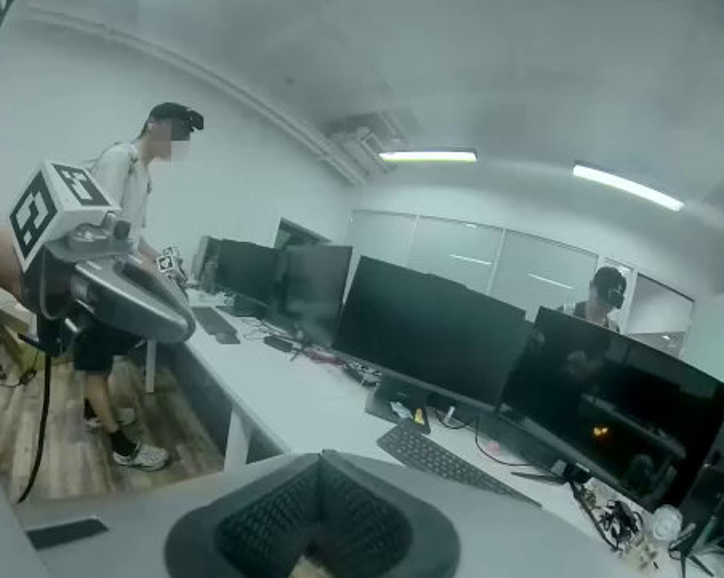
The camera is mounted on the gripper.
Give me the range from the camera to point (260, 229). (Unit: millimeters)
The range from the camera to point (260, 229) is 2956 millimeters.
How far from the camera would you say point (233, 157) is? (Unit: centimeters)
The depth of point (233, 157) is 250.3 centimeters.
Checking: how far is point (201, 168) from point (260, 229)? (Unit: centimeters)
The 3D distance between point (201, 168) and point (260, 229) comes to 102.5 centimeters.
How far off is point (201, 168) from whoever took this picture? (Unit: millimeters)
From the viewpoint of this photo, point (201, 168) is 2221 millimeters away.
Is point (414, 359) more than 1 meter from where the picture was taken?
no
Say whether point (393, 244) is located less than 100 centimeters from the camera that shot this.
no
